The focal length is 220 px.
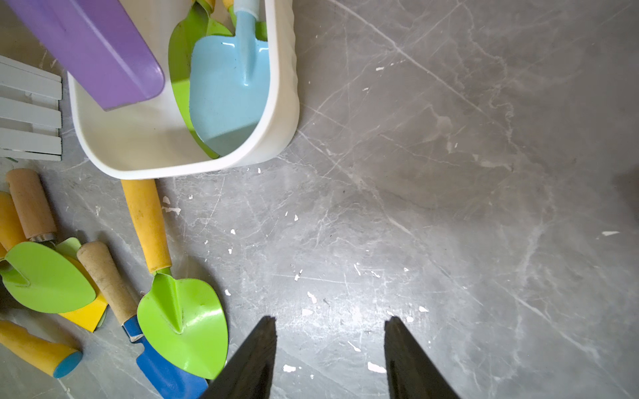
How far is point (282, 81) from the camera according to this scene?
0.428 feet

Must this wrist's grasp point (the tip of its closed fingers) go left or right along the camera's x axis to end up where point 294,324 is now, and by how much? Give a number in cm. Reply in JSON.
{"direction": "left", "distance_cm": 2.9}

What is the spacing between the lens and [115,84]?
0.144 metres

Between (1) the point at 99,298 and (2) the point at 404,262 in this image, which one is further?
(1) the point at 99,298

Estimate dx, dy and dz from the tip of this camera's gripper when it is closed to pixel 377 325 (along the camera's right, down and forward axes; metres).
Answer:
(0.042, 0.045, 0.090)

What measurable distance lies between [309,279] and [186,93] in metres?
0.181

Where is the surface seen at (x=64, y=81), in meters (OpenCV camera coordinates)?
(-0.297, -0.126, 0.255)

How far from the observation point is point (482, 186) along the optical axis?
0.539ft

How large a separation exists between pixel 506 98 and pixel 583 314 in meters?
0.149

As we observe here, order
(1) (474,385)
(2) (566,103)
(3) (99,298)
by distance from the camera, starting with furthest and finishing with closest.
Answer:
(3) (99,298) → (1) (474,385) → (2) (566,103)

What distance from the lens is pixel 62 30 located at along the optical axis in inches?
4.99

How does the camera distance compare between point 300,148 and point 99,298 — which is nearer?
point 300,148

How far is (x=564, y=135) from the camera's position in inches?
5.97

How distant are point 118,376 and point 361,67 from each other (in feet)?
1.310

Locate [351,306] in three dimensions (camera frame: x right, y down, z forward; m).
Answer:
(0.022, 0.083, 0.190)

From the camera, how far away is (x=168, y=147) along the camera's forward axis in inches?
8.34

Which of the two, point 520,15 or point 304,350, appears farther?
point 304,350

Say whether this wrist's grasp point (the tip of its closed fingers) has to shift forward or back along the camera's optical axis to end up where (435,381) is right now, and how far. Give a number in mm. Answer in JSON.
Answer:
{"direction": "back", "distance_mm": 32}

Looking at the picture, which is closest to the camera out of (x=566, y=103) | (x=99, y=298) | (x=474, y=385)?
(x=566, y=103)

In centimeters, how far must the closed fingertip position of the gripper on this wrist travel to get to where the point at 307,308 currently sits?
11.2

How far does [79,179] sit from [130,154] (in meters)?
0.151

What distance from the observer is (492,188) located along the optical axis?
6.41 inches

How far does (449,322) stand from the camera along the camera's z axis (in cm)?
17.3

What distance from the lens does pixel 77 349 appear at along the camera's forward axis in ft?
0.883

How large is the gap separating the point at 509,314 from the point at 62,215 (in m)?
0.462

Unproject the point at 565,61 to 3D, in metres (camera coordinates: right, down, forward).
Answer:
(0.161, -0.087, 0.150)

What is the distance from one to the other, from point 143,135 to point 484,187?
0.281 metres
